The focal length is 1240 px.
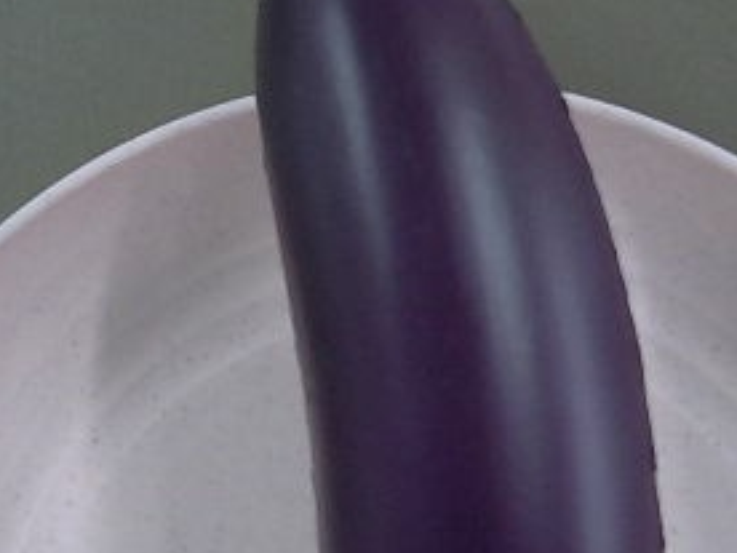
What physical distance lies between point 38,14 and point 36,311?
2.66 inches

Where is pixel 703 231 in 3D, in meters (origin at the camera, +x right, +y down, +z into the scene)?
(0.056, -0.008, 0.206)

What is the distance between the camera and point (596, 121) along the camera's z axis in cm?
20.4

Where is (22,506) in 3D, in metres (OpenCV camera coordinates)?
(-0.065, 0.043, 0.236)

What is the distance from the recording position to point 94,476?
0.24 m

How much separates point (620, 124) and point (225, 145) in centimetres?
6.8

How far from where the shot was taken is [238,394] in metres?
0.23

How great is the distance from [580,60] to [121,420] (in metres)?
0.11

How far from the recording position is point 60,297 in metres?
0.23

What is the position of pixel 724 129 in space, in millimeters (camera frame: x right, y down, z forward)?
(66, -27, 227)

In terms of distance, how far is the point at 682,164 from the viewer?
0.660 ft

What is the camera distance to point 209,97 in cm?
24.7

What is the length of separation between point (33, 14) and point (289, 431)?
0.10 metres

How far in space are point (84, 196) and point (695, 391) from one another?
0.11 m

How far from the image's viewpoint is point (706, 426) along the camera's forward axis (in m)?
0.22

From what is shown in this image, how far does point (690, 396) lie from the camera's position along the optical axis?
8.54 inches

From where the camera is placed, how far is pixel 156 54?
0.25 metres

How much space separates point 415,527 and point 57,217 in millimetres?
97
